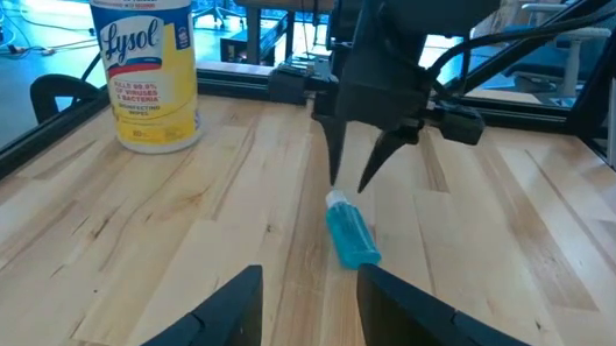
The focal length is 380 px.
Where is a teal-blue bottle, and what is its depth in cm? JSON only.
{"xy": [359, 252], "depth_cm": 32.0}
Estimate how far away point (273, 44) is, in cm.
241.8
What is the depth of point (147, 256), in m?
0.325
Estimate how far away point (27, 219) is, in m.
0.357
